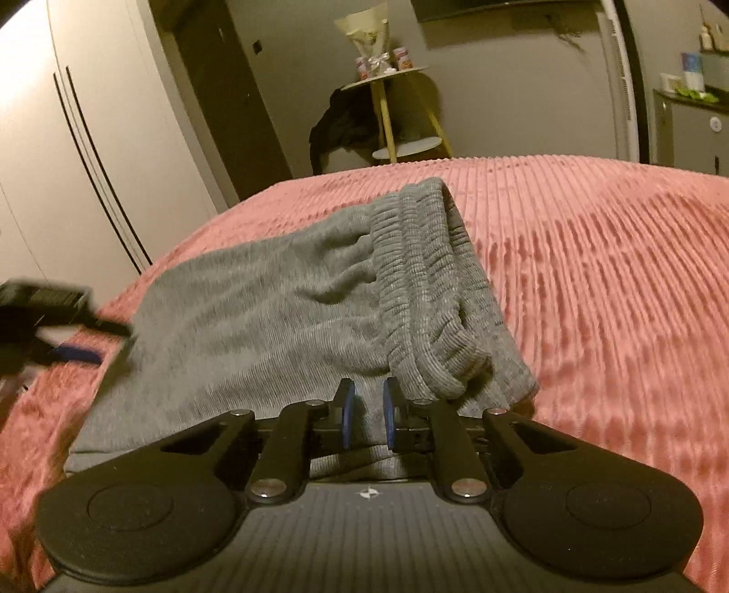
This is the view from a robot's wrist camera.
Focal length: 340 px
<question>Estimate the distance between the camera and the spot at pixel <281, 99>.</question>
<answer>approximately 83.4 in</answer>
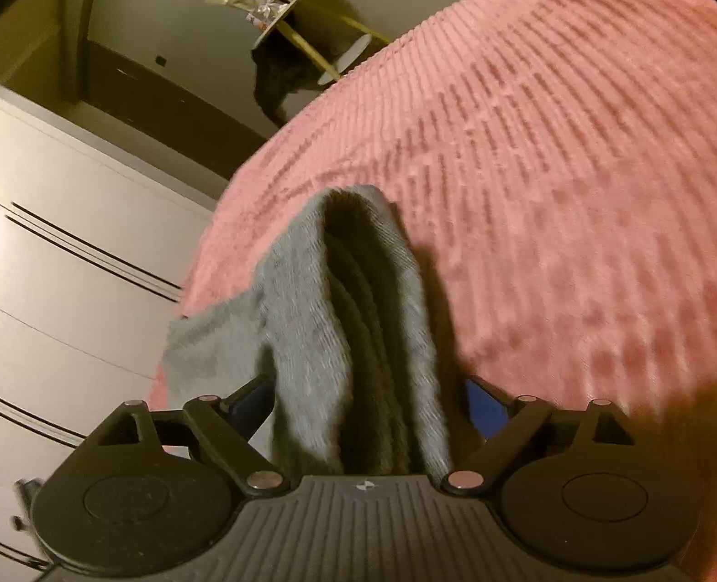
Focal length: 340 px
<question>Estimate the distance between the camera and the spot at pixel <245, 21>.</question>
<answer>approximately 57.7 in</answer>
